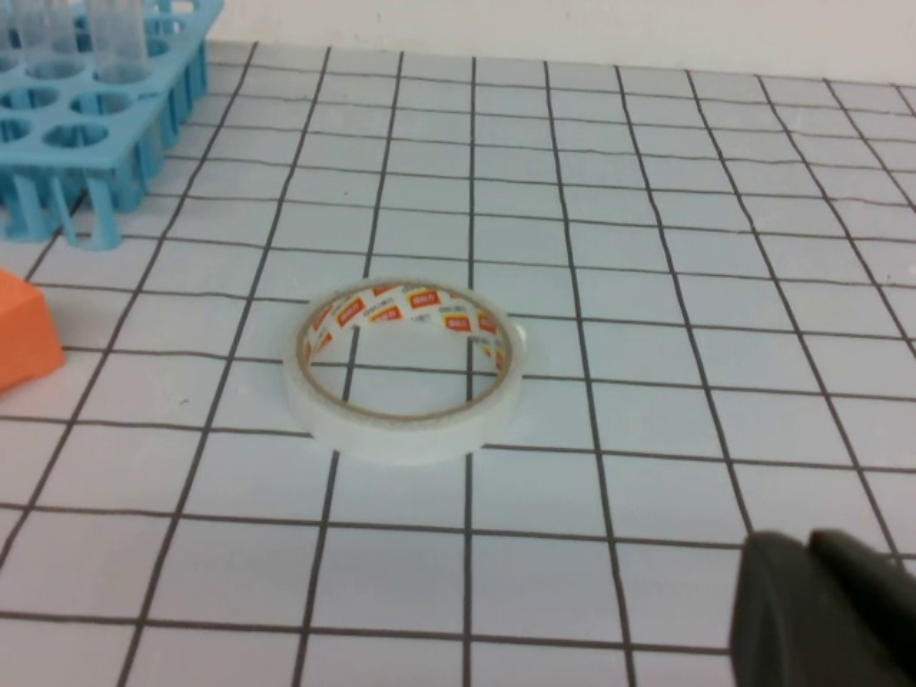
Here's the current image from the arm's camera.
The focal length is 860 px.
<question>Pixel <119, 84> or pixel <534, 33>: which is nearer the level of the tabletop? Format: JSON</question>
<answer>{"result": "pixel <534, 33>"}</answer>
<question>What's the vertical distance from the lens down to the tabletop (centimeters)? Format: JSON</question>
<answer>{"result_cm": 23.8}</answer>
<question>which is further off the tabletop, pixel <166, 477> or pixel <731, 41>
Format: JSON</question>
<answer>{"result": "pixel <731, 41>"}</answer>
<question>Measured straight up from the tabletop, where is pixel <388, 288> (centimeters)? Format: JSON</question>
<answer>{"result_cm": 1.5}</answer>
